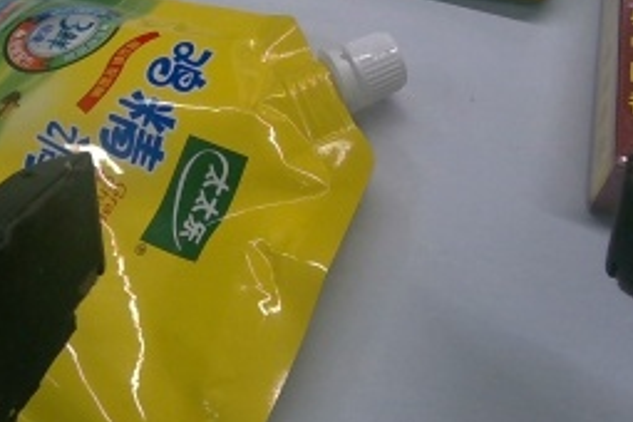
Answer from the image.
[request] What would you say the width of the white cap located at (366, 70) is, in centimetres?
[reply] about 2.1 centimetres
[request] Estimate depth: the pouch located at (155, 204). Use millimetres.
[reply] about 152 millimetres
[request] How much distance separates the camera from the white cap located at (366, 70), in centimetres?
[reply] about 16.2 centimetres
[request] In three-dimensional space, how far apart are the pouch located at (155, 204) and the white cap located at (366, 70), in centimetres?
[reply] about 7.3 centimetres
